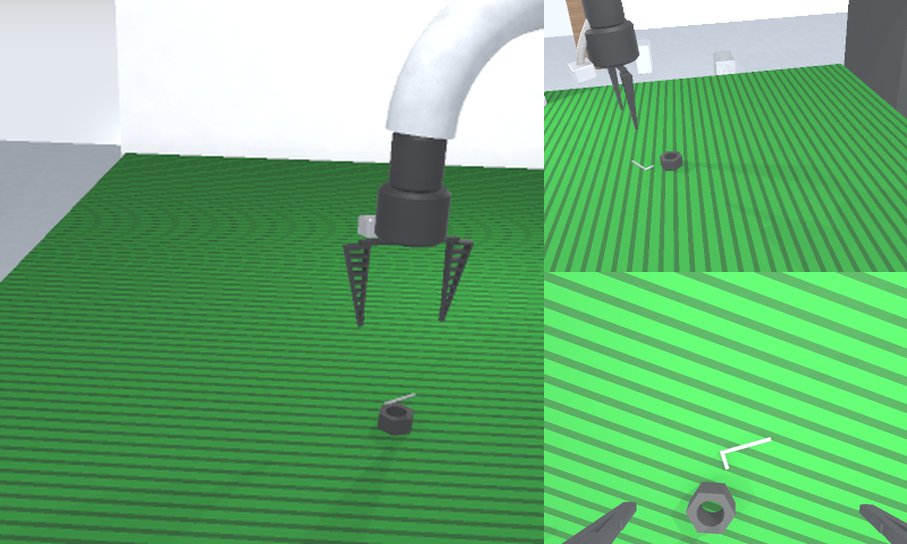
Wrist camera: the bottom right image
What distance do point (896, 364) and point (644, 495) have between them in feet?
0.857

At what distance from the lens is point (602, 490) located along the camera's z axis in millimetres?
216

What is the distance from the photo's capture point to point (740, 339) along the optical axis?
7.48 inches

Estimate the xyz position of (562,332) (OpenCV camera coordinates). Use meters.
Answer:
(-0.146, -0.067, 0.195)

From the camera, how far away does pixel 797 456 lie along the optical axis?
20.3cm

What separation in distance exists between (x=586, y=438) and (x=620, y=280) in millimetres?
148

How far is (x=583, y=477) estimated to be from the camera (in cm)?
21.5

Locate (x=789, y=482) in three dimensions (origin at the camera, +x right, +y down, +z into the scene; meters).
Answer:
(0.061, 0.071, 0.207)

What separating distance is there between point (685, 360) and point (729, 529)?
170mm

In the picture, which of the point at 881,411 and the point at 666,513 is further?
the point at 666,513

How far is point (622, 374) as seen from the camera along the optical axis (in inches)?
7.82

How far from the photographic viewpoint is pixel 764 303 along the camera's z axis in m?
0.185

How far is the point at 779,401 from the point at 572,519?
0.783 ft

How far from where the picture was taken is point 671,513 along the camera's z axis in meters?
0.217

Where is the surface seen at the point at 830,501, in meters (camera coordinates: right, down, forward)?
(0.101, 0.090, 0.209)

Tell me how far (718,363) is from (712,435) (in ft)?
0.217

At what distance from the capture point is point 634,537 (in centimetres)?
22.2

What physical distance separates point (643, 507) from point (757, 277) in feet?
0.777

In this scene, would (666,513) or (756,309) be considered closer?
(756,309)

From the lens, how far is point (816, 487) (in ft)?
0.679
